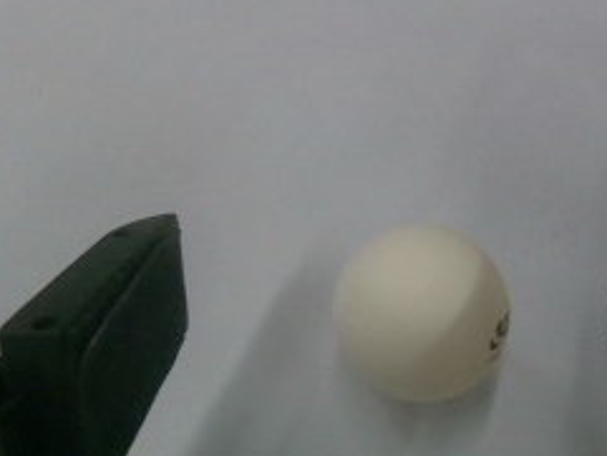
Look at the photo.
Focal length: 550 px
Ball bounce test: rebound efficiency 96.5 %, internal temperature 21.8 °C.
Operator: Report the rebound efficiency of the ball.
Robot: The ball's rebound efficiency is 96.5 %.
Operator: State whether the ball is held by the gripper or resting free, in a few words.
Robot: Resting free, not held
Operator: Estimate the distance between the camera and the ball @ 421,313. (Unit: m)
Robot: 0.11 meters
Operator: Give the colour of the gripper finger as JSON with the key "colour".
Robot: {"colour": "black"}
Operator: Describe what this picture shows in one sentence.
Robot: A small off-white ball with dark printed markings rests on a plain pale surface, with a dark gripper finger at the lower left.
